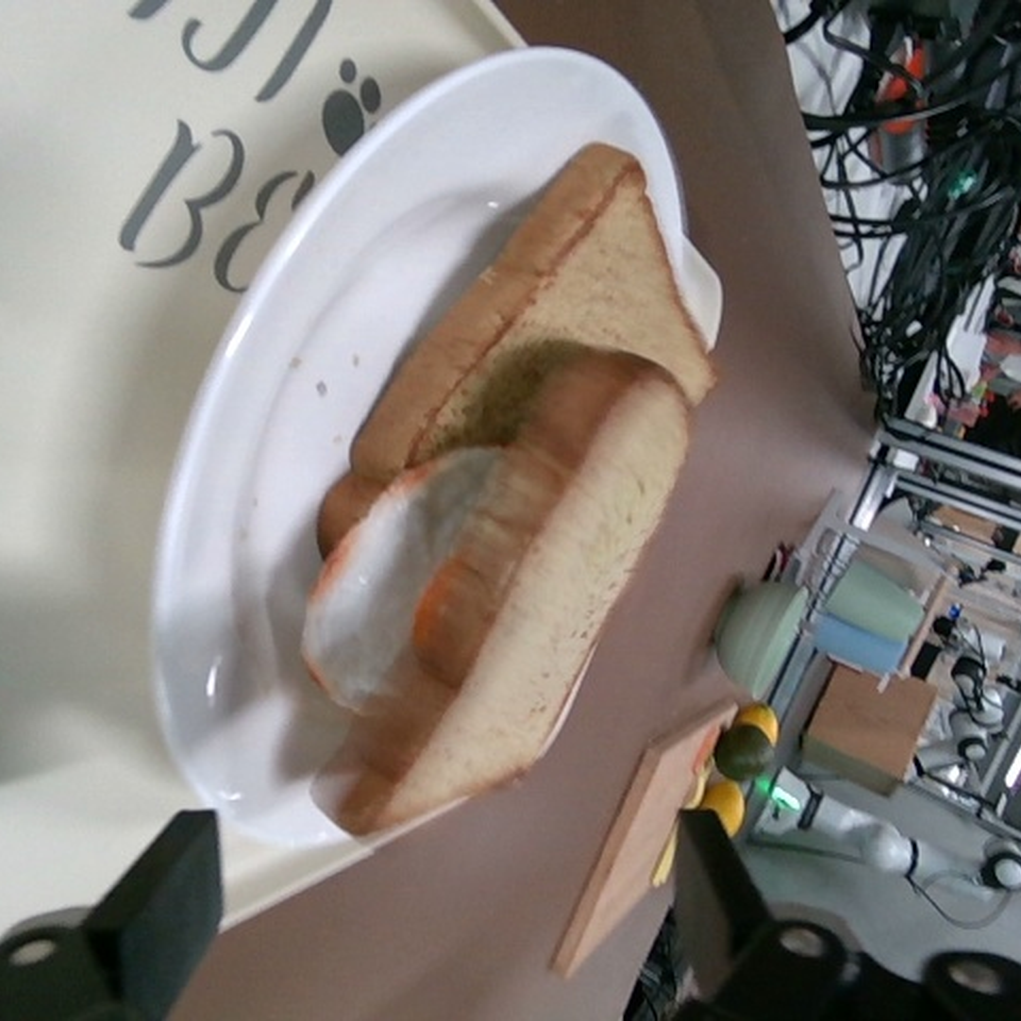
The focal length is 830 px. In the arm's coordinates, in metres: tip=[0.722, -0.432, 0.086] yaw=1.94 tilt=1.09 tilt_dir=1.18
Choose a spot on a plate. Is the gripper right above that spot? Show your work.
Plate: pixel (422, 203)
Where the gripper would land: (232, 682)
Error right in the image ≈ 0.084 m
Error up in the image ≈ 0.084 m
Image right, in the arm's axes = (cos(yaw), sin(yaw)) = (cos(1.94), sin(1.94)) = (-0.361, 0.933)
Image up, in the arm's axes = (-sin(yaw), cos(yaw)) = (-0.933, -0.361)
Move = error right × image right + error up × image up = 0.084 × (-0.361, 0.933) + 0.084 × (-0.933, -0.361) = (-0.109, 0.048) m
Goal = tip + move = (0.722, -0.432) + (-0.109, 0.048) = (0.613, -0.384) m
Length of the move = √((-0.109)² + 0.048²) = 0.119 m
Lined up (within 0.02 m)? 0.119 ≥ 0.02, so no
